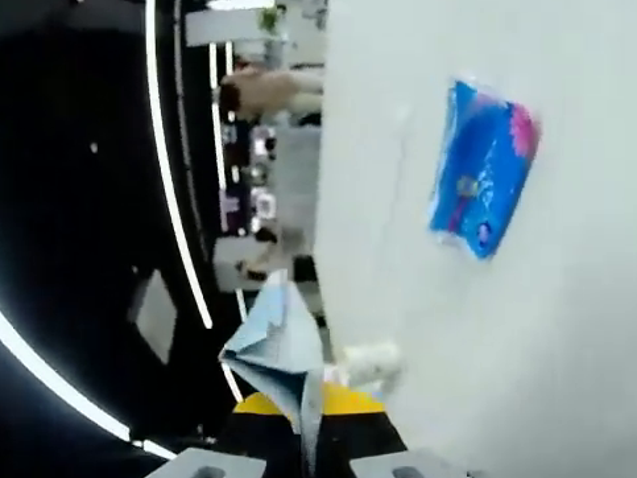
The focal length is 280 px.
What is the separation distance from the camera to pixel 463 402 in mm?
218

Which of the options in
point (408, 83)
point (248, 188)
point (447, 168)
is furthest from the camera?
point (248, 188)

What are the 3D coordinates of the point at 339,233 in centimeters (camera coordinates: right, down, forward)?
(5.7, -1.6, 75.5)

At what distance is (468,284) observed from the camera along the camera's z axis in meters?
0.23

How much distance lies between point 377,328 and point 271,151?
3.09 metres

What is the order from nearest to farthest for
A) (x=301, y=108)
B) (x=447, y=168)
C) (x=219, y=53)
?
(x=447, y=168)
(x=301, y=108)
(x=219, y=53)

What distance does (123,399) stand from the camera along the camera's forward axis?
217.5 cm

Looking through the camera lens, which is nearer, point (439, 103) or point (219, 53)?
point (439, 103)

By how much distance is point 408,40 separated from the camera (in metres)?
0.29

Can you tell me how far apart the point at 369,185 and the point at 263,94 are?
2.26 meters

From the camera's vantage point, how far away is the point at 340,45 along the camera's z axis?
0.58 meters

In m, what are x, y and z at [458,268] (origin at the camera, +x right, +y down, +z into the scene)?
(0.139, 0.027, 0.252)

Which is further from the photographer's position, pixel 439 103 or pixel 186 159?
pixel 186 159

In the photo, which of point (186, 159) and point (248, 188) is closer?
point (248, 188)

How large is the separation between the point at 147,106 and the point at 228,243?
2553 mm

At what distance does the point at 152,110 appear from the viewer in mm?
3084

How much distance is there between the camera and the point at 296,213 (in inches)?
47.60

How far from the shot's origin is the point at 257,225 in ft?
12.97

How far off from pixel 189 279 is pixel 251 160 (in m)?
2.34

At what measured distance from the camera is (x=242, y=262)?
143.06 inches

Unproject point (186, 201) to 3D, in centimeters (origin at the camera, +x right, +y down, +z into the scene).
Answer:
(-249.1, -74.8, 488.8)

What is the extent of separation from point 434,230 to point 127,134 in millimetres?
3763

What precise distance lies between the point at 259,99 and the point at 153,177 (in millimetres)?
2249
